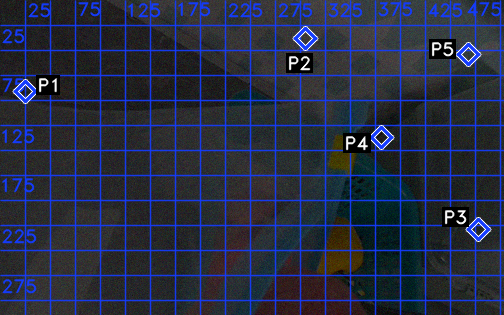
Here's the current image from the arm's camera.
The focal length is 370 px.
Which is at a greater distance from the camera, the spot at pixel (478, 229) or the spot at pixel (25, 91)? spot at pixel (478, 229)
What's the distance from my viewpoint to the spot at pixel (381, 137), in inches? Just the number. 22.6
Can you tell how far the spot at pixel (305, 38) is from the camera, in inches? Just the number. 19.8
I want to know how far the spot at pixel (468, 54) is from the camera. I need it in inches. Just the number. 19.9
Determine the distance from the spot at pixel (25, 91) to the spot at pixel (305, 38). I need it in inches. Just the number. 13.3
